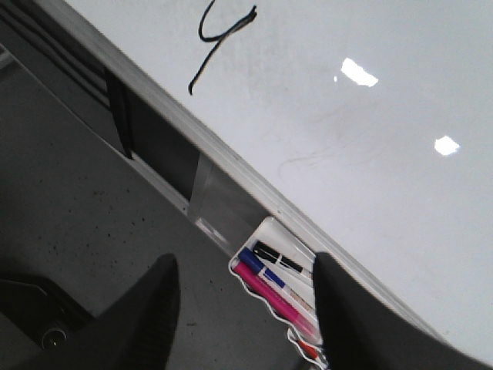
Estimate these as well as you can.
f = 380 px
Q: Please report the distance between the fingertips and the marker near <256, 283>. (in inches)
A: 13.4 in
